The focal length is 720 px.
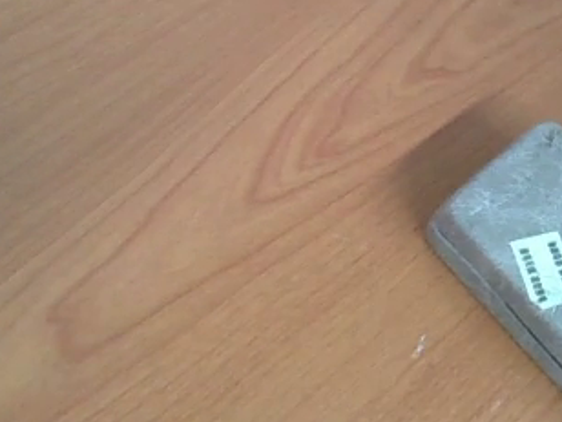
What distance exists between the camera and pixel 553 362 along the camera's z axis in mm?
270

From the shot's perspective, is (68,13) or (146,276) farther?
(68,13)

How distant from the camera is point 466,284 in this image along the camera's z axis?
0.29 metres

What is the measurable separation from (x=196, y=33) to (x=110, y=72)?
0.139ft

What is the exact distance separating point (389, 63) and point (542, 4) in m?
0.09

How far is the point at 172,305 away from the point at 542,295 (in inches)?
5.41

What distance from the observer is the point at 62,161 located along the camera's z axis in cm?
29.5

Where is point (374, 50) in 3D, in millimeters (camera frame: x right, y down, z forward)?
(44, -75, 327)

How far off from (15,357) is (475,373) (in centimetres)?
17.3

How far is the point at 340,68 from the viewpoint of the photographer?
32.2 centimetres

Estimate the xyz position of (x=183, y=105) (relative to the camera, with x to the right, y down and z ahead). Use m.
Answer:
(-0.042, -0.046, 0.308)

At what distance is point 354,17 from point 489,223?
124 mm

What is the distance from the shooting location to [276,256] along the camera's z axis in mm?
290

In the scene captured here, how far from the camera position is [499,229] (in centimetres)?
26.5

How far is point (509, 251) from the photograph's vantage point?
0.26 meters

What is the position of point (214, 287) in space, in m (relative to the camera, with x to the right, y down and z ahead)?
(-0.026, 0.029, 0.284)

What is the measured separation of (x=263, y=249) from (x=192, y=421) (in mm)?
69

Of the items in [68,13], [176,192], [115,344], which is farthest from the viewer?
[68,13]

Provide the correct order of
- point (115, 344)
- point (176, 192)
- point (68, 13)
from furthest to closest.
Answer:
point (68, 13)
point (176, 192)
point (115, 344)

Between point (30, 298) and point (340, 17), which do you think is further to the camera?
point (340, 17)

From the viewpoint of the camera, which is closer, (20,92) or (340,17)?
(20,92)

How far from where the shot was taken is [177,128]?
304 mm

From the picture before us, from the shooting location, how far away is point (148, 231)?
289 millimetres
